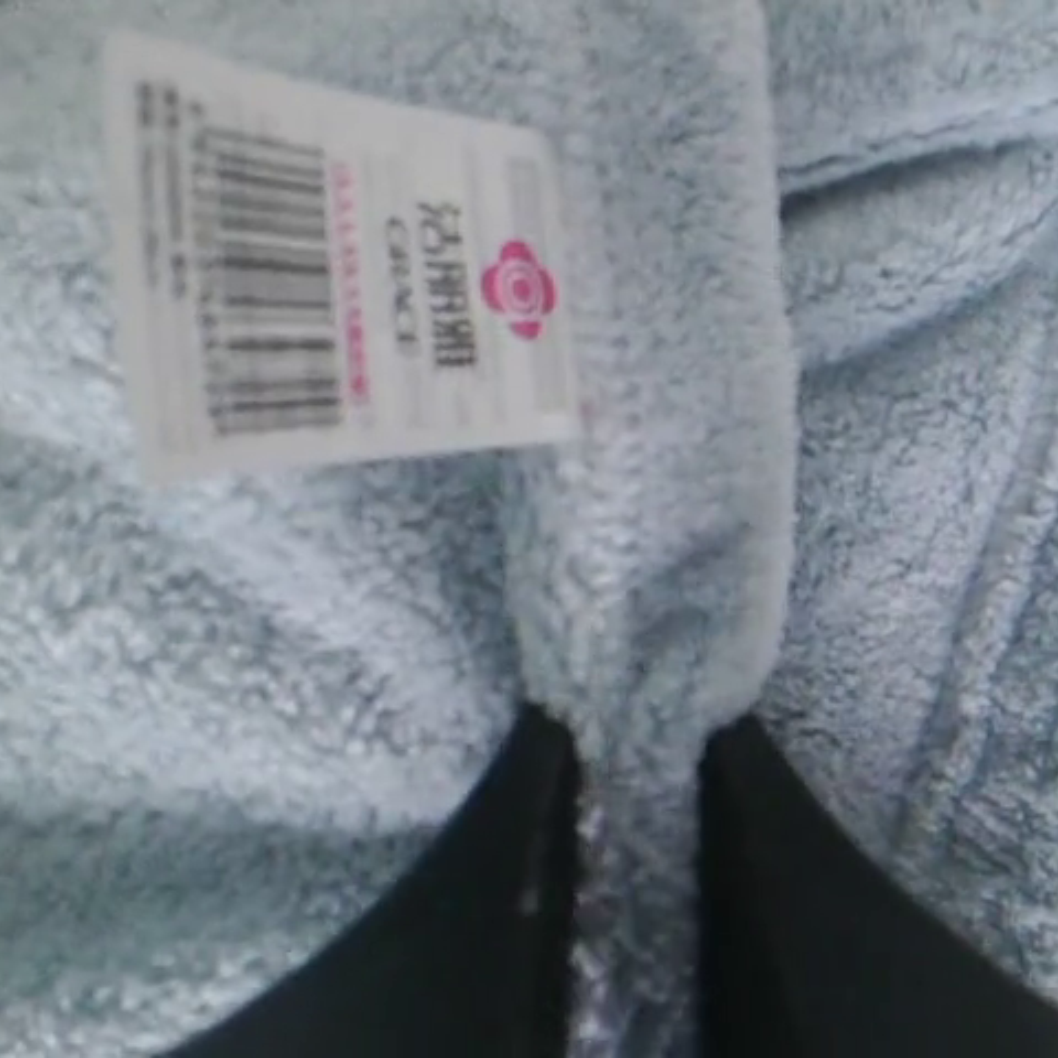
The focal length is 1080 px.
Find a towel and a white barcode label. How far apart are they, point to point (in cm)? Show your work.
Towel: at (975, 441), depth ≈ 12.4 cm
White barcode label: at (336, 265), depth ≈ 9.8 cm
Gap in the image plane ≈ 6.7 cm
Depth gap = 12.4 - 9.8 = 2.6 cm
Distance = √(gap in the image plane² + depth gap²) = √(6.7² + 2.6²) = 7.2 cm
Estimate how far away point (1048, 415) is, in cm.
12.4
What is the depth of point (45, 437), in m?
0.115
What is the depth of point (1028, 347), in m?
0.125
